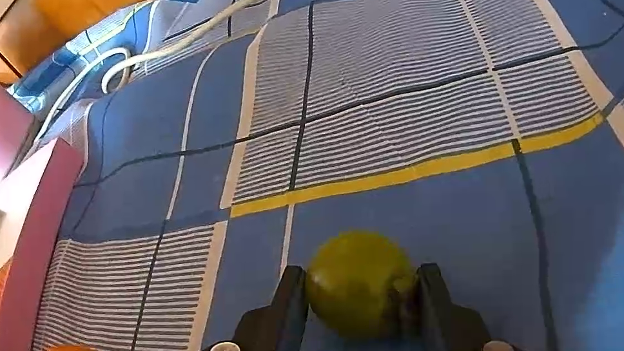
> Could you check if the green fruit seen at 360,286 is to the left or right of the blue checked cloth seen at 610,100 in this image?
left
> Is the green fruit seen at 360,286 thinner than 1 centimeter in width?
no
> Image-space vertical direction of the green fruit seen at 360,286 relative to the blue checked cloth seen at 610,100: up or down?
down
